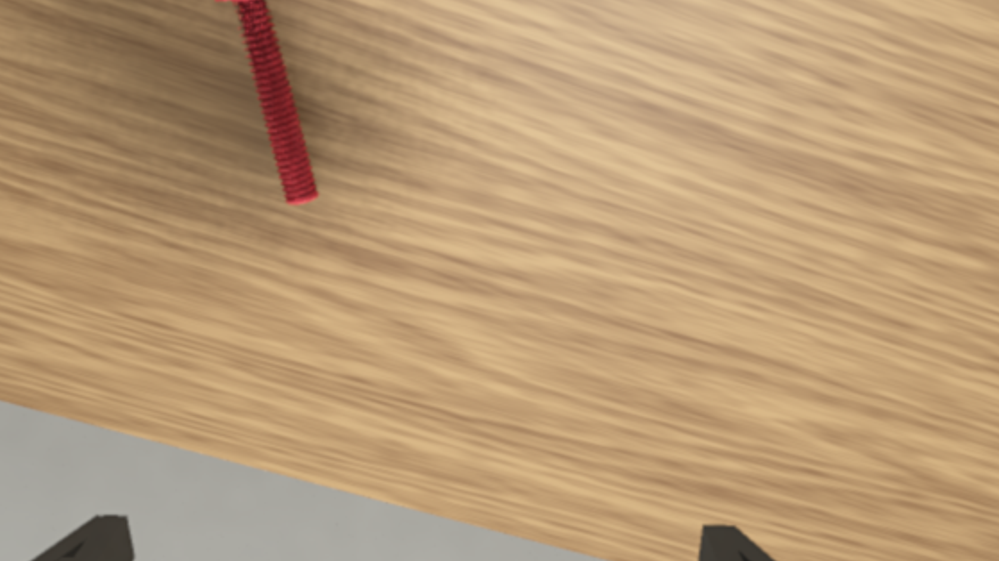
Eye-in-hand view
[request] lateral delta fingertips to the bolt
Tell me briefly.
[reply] 3.2 in left to line up with the bolt.
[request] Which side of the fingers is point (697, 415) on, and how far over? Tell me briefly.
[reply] Maybe 4.9 in right.
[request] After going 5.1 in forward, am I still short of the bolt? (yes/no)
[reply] Yes.
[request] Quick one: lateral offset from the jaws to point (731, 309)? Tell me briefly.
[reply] Looks like 5.2 in right.
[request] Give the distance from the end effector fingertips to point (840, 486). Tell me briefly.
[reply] Around 15.8 in to point (840, 486).
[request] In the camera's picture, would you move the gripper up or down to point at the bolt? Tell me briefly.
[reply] I'd say up.
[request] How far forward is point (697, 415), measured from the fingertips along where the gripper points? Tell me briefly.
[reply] Close to 11.0 in.
